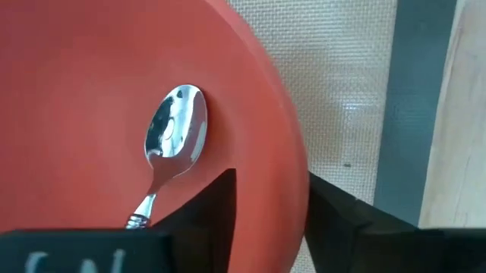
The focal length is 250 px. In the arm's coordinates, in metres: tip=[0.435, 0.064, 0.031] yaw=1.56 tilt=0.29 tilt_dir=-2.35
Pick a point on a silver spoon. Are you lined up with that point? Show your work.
Silver spoon: at (176, 130)
Going straight down, the gripper lands at: (267, 181)
Gap right in the picture ≈ -0.048 m
Gap up in the picture ≈ 0.020 m
Picture right, in the arm's axes = (cos(yaw), sin(yaw)) = (cos(1.56), sin(1.56)) = (0.011, 1.000)
Picture up, in the arm's axes = (-sin(yaw), cos(yaw)) = (-1.000, 0.011)
Move = gap right × picture right + gap up × picture up = -0.048 × (0.011, 1.000) + 0.020 × (-1.000, 0.011) = (-0.021, -0.048) m
New position = tip + move = (0.435, 0.064) + (-0.021, -0.048) = (0.414, 0.016) m
Length of the move = √((-0.021)² + (-0.048)²) = 0.052 m
Lined up (within 0.02 m)? 0.052 ≥ 0.02, so no
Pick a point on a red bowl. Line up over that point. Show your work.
Red bowl: at (90, 90)
Going straight down, the gripper lands at: (267, 181)
Gap right in the picture ≈ -0.103 m
Gap up in the picture ≈ 0.043 m
Picture right, in the arm's axes = (cos(yaw), sin(yaw)) = (cos(1.56), sin(1.56)) = (0.011, 1.000)
Picture up, in the arm's axes = (-sin(yaw), cos(yaw)) = (-1.000, 0.011)
Move = gap right × picture right + gap up × picture up = -0.103 × (0.011, 1.000) + 0.043 × (-1.000, 0.011) = (-0.044, -0.103) m
New position = tip + move = (0.435, 0.064) + (-0.044, -0.103) = (0.391, -0.039) m
Length of the move = √((-0.044)² + (-0.103)²) = 0.112 m
Lined up before the move (within 0.02 m)? 0.112 ≥ 0.02, so no
